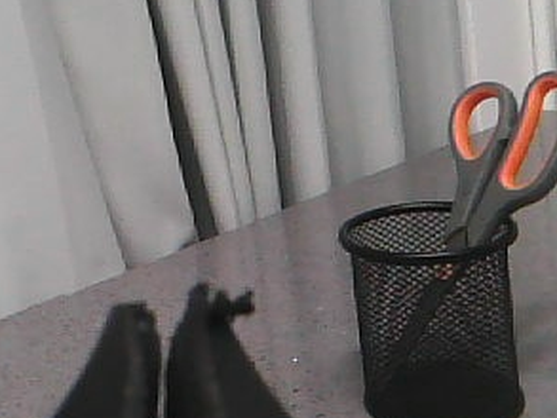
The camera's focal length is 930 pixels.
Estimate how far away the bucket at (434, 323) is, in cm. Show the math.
Physical size ≈ 7.6 cm
Edges: (358, 323), (512, 316)
Size in the image = √((512 − 358)² + (323 − 316)²) = 154 px
Distance from the camera = focal length × physical size ÷ size in the image = 930 × 7.6 ÷ 154 = 45.9 cm
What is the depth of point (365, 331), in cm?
49.4
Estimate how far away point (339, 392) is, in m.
0.530
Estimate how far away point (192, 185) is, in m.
0.870
